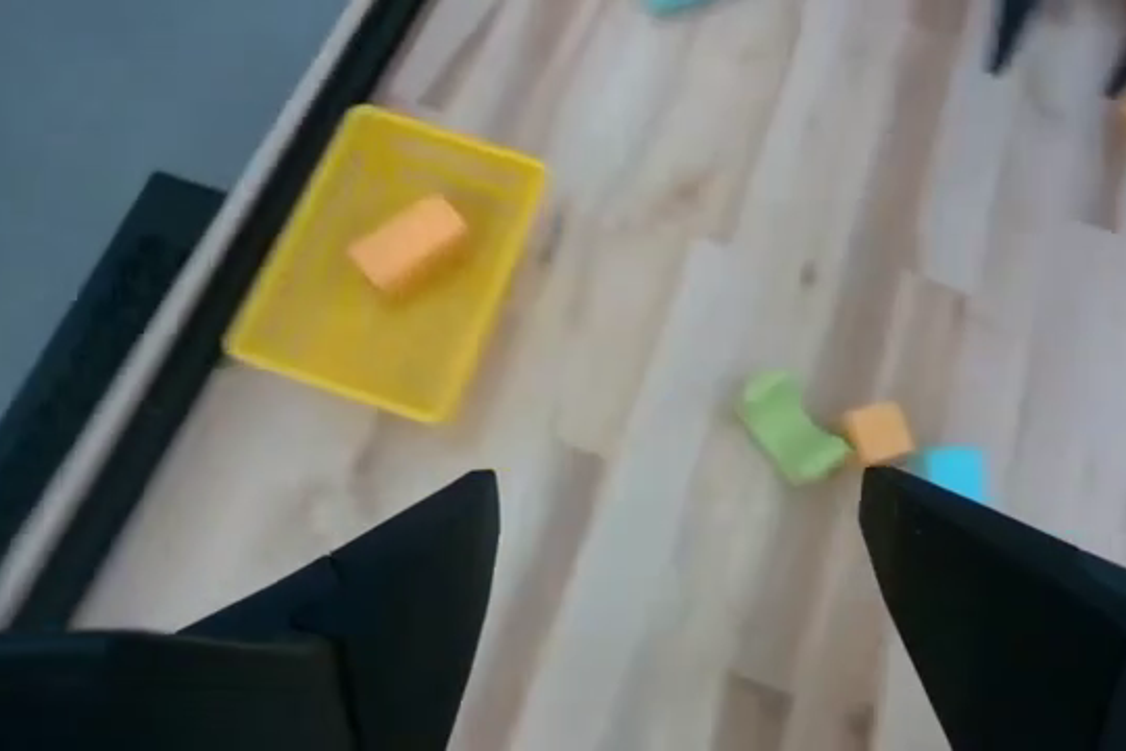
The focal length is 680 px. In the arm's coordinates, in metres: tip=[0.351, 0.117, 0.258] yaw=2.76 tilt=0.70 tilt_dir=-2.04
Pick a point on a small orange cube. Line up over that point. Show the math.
Small orange cube: pixel (872, 424)
Going straight down, the gripper lands at: (600, 588)
Offset right in the image ≈ 0.143 m
Offset up in the image ≈ 0.083 m
Image right, in the arm's axes = (cos(yaw), sin(yaw)) = (cos(2.76), sin(2.76)) = (-0.928, 0.372)
Image up, in the arm's axes = (-sin(yaw), cos(yaw)) = (-0.372, -0.928)
Move = offset right · image right + offset up · image up = 0.143 · (-0.928, 0.372) + 0.083 · (-0.372, -0.928) = (-0.164, -0.024) m
Target = tip + move = (0.351, 0.117) + (-0.164, -0.024) = (0.187, 0.093) m
Length of the move = √((-0.164)² + (-0.024)²) = 0.166 m
Already lined up (within 0.02 m)? 0.166 ≥ 0.02, so no
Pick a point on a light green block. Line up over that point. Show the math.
Light green block: pixel (808, 451)
Going straight down, the gripper lands at: (600, 588)
Offset right in the image ≈ 0.109 m
Offset up in the image ≈ 0.070 m
Image right, in the arm's axes = (cos(yaw), sin(yaw)) = (cos(2.76), sin(2.76)) = (-0.928, 0.372)
Image up, in the arm's axes = (-sin(yaw), cos(yaw)) = (-0.372, -0.928)
Move = offset right · image right + offset up · image up = 0.109 · (-0.928, 0.372) + 0.070 · (-0.372, -0.928) = (-0.127, -0.024) m
Target = tip + move = (0.351, 0.117) + (-0.127, -0.024) = (0.224, 0.093) m
Length of the move = √((-0.127)² + (-0.024)²) = 0.129 m
Already lined up (within 0.02 m)? 0.129 ≥ 0.02, so no
